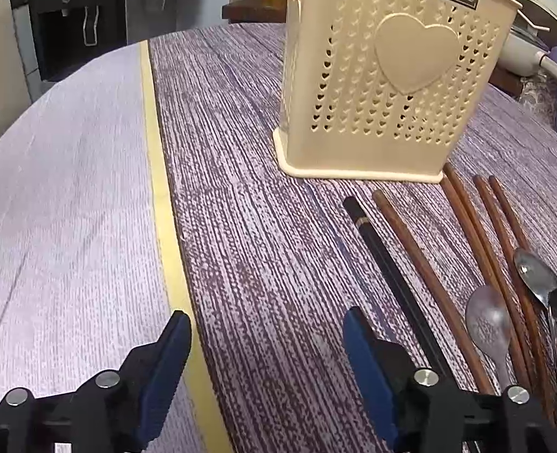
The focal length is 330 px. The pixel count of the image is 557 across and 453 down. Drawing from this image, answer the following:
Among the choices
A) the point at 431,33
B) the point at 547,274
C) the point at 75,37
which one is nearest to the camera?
the point at 431,33

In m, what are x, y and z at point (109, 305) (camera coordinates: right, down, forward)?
(-0.080, 0.038, 0.139)

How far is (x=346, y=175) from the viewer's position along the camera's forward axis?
220mm

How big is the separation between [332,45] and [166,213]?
0.13 meters

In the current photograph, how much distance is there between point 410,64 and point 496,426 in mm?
176

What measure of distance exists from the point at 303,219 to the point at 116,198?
116 millimetres

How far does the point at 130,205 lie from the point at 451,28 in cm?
21.5

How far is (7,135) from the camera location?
22.6 centimetres

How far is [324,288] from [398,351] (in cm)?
7.5

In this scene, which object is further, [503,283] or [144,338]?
[503,283]

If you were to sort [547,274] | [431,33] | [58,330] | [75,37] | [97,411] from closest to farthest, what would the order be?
[97,411] → [58,330] → [431,33] → [547,274] → [75,37]

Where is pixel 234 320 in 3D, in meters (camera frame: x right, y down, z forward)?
(-0.020, 0.042, 0.144)

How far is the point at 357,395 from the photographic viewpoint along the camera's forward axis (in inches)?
4.92

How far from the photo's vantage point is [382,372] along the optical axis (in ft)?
0.26

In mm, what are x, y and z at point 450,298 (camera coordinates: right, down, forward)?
(96, 40, 163)

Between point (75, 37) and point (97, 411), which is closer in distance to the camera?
point (97, 411)

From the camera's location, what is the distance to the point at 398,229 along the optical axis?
191 millimetres

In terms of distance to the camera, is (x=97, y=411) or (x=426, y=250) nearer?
(x=97, y=411)

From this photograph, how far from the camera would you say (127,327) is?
0.13 meters

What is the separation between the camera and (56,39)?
0.61 m

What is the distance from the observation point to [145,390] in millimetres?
70

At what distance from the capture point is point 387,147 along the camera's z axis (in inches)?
8.23

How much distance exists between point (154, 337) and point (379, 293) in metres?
0.11
